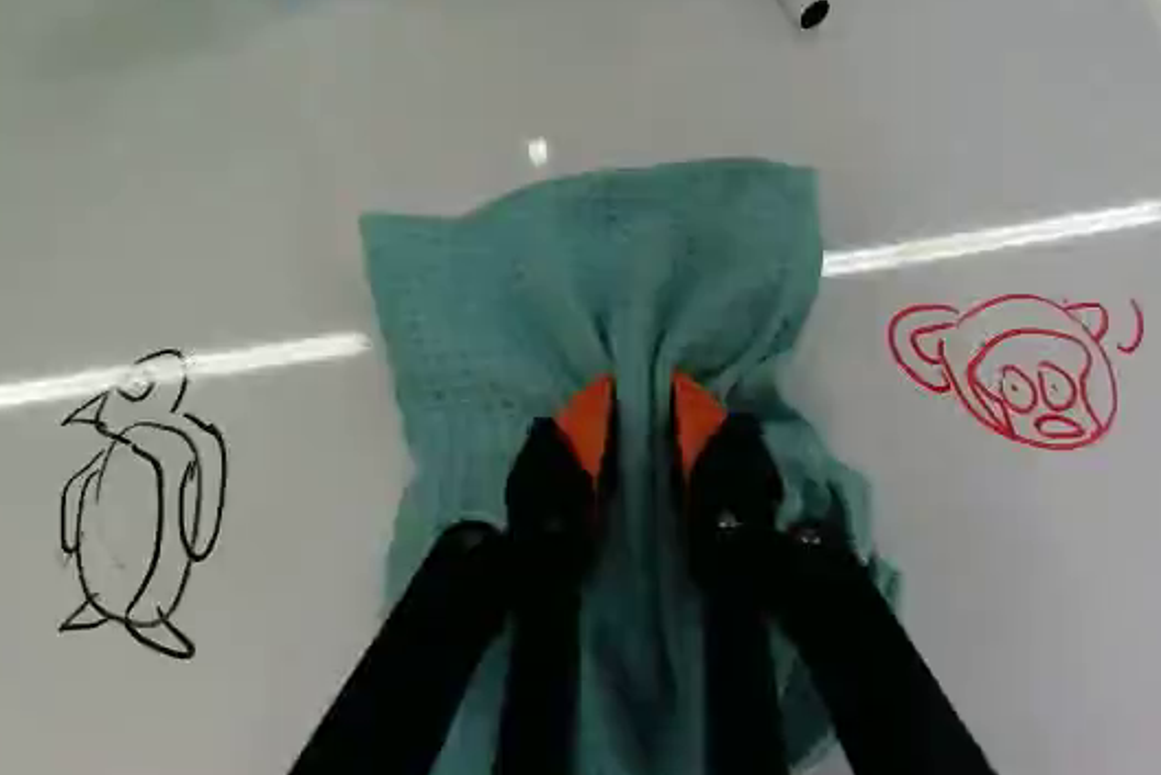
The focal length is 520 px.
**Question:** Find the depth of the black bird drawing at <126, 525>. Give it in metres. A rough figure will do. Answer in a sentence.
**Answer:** Measured from the camera, the black bird drawing at <126, 525> is 0.20 metres away.

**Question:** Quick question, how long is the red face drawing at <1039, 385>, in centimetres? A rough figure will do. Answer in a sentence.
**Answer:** At full length, the red face drawing at <1039, 385> measures close to 9 centimetres.

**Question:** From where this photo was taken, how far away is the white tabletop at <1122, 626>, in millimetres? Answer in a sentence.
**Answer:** Seen from the camera, the white tabletop at <1122, 626> lies at a depth of 175 millimetres.

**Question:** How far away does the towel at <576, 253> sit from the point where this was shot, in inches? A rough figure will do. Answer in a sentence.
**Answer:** Seen from the camera, the towel at <576, 253> lies at a depth of 8 inches.

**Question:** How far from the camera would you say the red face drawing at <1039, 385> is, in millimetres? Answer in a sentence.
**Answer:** The estimated depth of the red face drawing at <1039, 385> from the camera is 208 millimetres.

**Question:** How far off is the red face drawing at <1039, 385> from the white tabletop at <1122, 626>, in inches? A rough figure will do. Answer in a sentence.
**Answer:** The distance separating the white tabletop at <1122, 626> and the red face drawing at <1039, 385> is roughly 3 inches.

